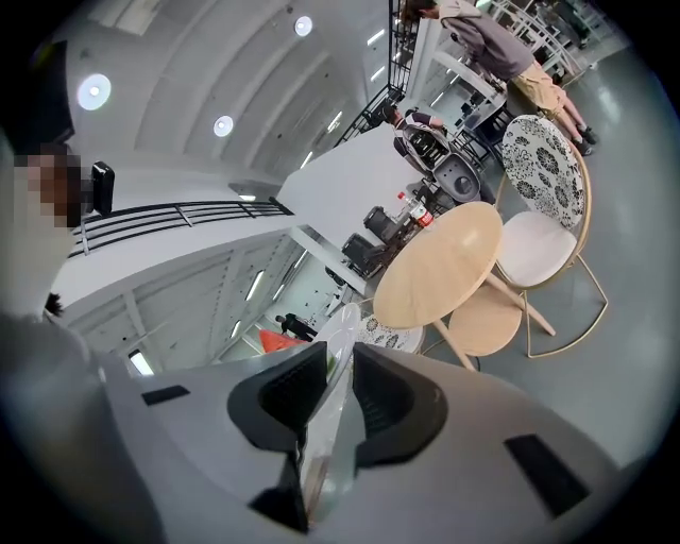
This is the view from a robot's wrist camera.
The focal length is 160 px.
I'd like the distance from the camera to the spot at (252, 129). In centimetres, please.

Maybe 339.9 centimetres.

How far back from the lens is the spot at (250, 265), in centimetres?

Estimated at 344.6 centimetres.

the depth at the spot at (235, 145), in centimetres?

The depth is 337.2 centimetres.

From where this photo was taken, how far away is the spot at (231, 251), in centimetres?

Maybe 252.5 centimetres.

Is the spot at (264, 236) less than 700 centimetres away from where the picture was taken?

Yes.

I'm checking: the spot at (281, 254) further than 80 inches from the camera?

Yes.

